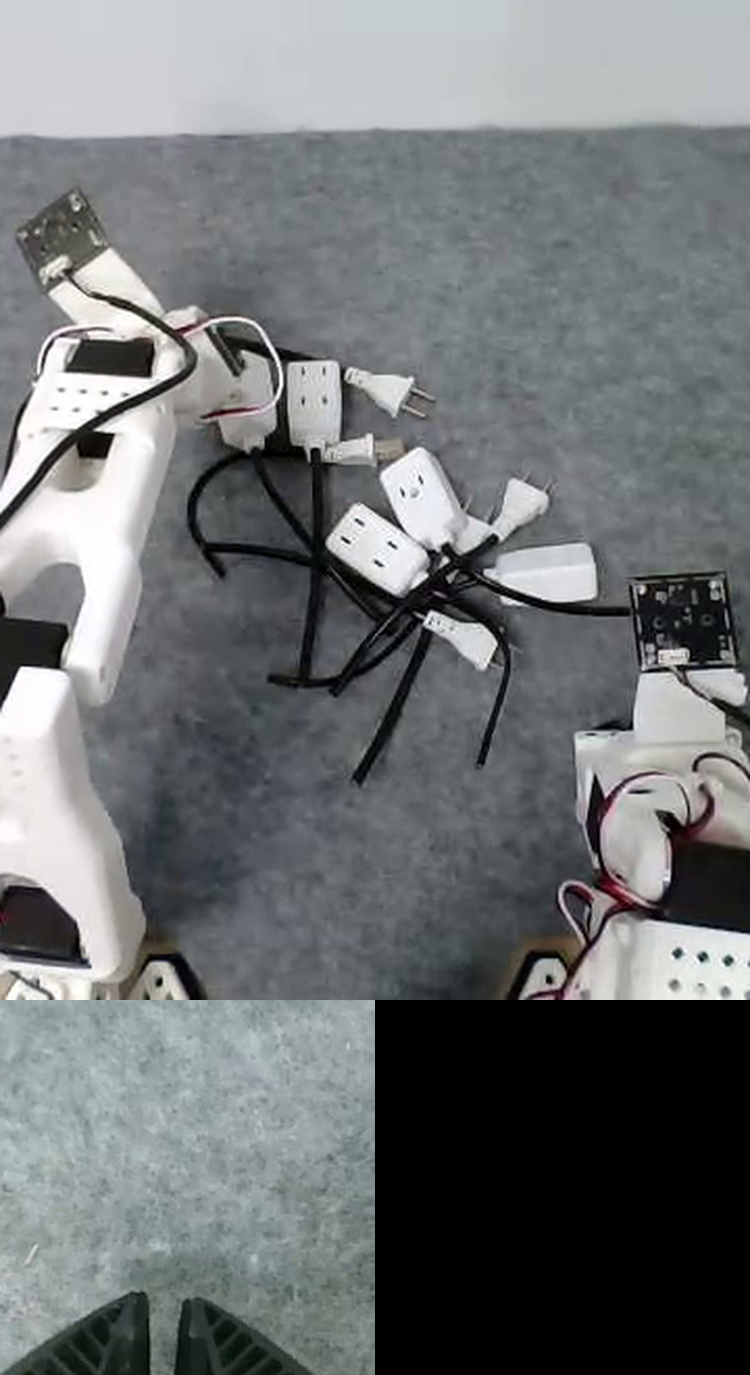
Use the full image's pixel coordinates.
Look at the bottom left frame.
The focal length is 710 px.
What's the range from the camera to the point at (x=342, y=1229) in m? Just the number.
0.143
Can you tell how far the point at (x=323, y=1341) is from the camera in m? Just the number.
0.140
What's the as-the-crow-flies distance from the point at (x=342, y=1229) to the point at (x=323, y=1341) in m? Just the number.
0.023
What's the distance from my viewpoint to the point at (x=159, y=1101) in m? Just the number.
0.144
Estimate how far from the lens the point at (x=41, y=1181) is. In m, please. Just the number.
0.141
